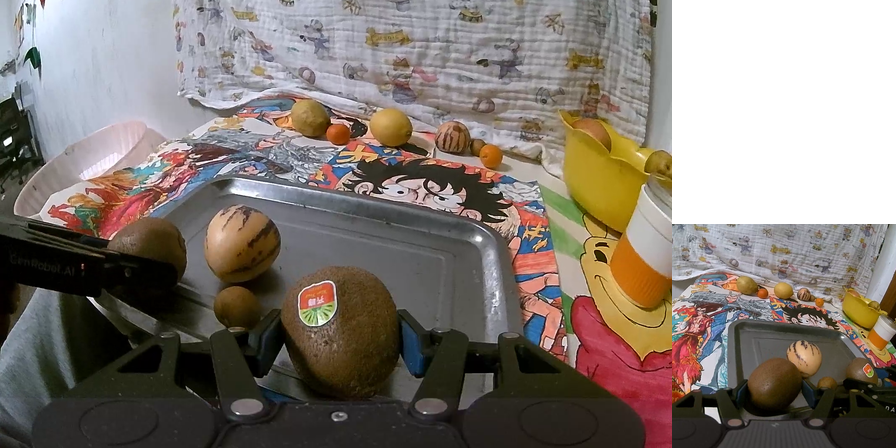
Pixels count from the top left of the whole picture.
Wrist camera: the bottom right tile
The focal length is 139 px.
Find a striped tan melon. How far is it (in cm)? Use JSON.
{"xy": [804, 358], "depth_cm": 18.6}
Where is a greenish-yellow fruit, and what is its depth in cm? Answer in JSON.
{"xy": [747, 285], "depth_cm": 36.4}
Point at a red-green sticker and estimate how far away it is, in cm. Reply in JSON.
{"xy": [868, 370], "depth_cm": 17.3}
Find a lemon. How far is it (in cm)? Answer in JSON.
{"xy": [784, 290], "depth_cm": 41.2}
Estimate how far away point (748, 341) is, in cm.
24.1
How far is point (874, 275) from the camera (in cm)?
46.9
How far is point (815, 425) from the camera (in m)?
0.06
